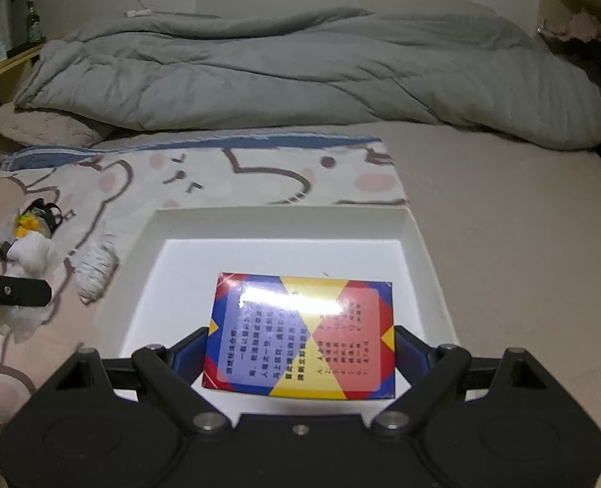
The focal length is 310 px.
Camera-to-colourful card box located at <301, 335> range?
123 millimetres
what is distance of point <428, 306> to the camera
287 millimetres
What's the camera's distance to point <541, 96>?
615 millimetres
